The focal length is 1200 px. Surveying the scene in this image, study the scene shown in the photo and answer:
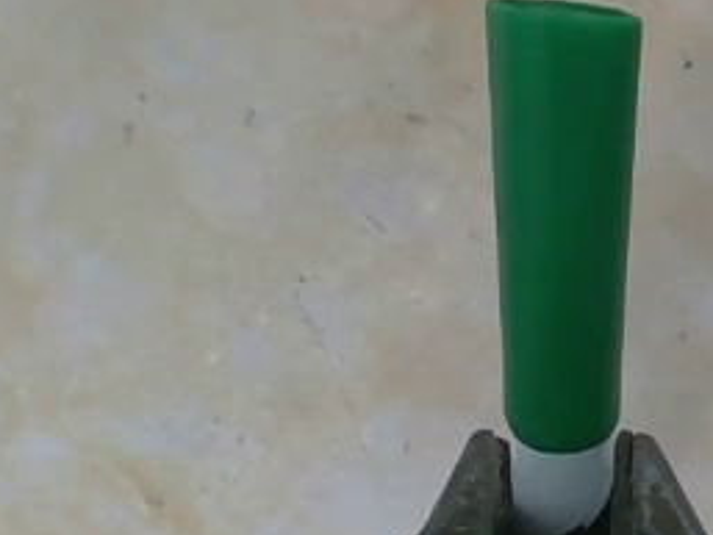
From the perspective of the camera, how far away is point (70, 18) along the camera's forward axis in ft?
0.739

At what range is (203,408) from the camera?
0.230 meters

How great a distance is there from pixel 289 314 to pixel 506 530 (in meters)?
0.118

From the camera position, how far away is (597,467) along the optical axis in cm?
11.5

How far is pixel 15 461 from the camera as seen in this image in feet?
0.785

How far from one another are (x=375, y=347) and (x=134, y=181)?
5.2 centimetres

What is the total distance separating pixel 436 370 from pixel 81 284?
6.6cm

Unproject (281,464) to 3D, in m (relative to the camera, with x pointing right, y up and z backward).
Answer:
(-0.013, -0.036, -0.228)

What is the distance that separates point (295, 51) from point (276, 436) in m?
0.070

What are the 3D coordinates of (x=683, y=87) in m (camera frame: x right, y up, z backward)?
(0.057, 0.031, -0.203)

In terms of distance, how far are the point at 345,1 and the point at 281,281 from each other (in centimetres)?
5.1

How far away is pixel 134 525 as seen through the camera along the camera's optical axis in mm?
236

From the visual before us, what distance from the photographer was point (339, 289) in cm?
22.1

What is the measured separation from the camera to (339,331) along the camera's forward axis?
222mm

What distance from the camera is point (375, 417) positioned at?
8.78 inches

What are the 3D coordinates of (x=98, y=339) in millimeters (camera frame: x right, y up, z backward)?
(-45, -13, -232)

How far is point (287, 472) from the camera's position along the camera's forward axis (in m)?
0.228
